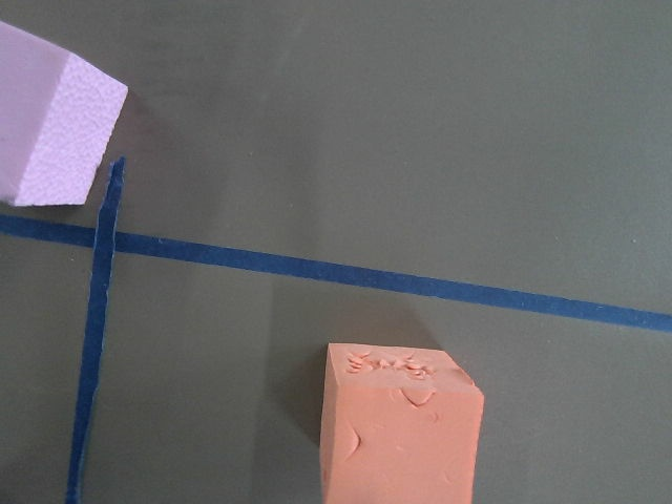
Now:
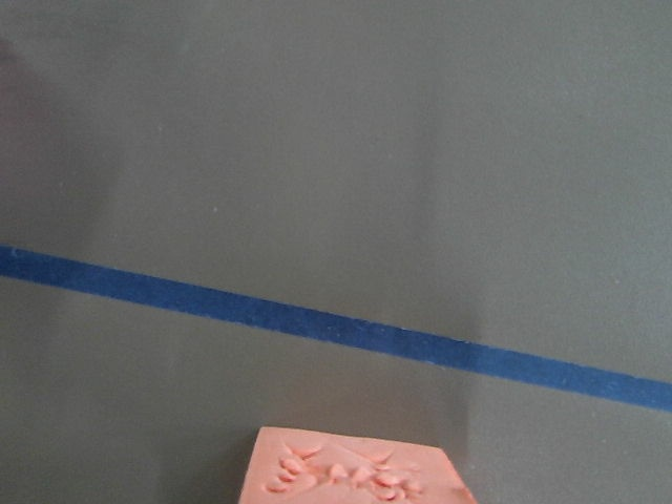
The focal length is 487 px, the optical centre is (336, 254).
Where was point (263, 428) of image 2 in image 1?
[330, 344]
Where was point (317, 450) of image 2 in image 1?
[368, 354]
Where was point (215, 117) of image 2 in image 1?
[287, 142]
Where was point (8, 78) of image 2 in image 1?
[145, 123]
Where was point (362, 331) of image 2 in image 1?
[391, 279]
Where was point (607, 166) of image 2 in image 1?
[550, 161]
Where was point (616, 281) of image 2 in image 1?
[557, 238]
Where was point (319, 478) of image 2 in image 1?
[374, 366]
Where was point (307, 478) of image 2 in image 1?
[367, 366]
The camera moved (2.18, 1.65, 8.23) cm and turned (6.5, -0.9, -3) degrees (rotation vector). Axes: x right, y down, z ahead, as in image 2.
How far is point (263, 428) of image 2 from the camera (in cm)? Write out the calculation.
Same point in image 1: (330, 344)
Lens distortion: small
Corrected for the turn = (330, 344) rotated by (-6.5, 0.9, 3) degrees = (331, 402)
Disparity in x = 331 − 263 = 68 px
Pixels from centre = 331 − 336 = -5 px
Depth = (focal length × move right − pixels from centre × move ahead) ÷ disparity = (487 × 2.18 − (-5) × 8.23) ÷ 68 = (1061.66 − (-41.15)) ÷ 68 = 1102.81 ÷ 68 = 16.2 cm
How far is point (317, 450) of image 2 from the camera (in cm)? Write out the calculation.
Same point in image 1: (368, 354)
Lens distortion: small
Corrected for the turn = (368, 354) rotated by (-6.5, 0.9, 3) degrees = (370, 415)
Disparity in x = 370 − 317 = 53 px
Pixels from centre = 370 − 336 = 34 px
Depth = (focal length × move right − pixels from centre × move ahead) ÷ disparity = (487 × 2.18 − 34 × 8.23) ÷ 53 = (1061.66 − 279.82) ÷ 53 = 781.84 ÷ 53 = 14.8 cm
